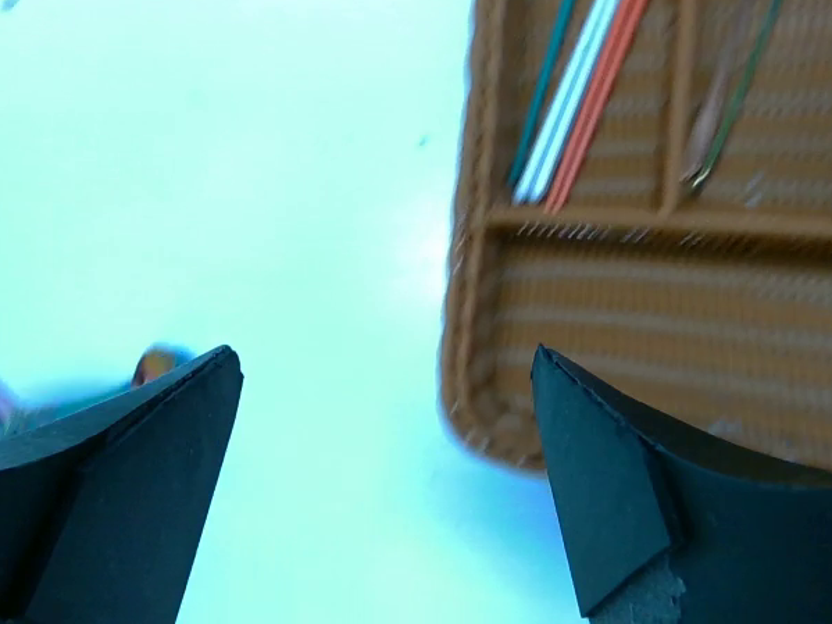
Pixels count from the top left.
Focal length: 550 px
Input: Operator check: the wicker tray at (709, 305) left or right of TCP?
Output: right
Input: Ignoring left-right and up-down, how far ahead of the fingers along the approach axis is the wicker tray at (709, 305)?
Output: roughly 0.102 m
